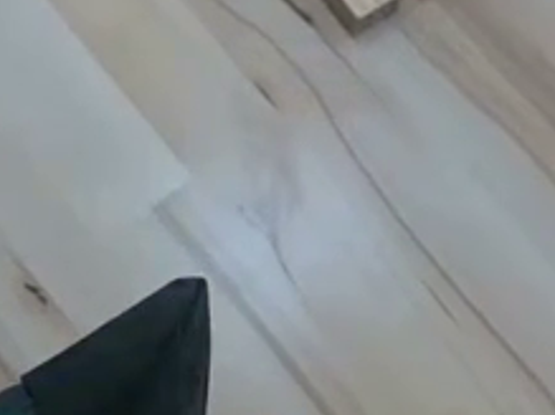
The estimated depth of point [404, 59] from the camera is 34.4 cm.
Measured from the camera, point [41, 185] is 32.3 cm away.
Point [51, 340] has a depth from the camera of 30.9 cm.
The camera is separated from point [259, 56] by 34.1 cm.
Point [145, 82] has a depth from the camera of 33.6 cm.
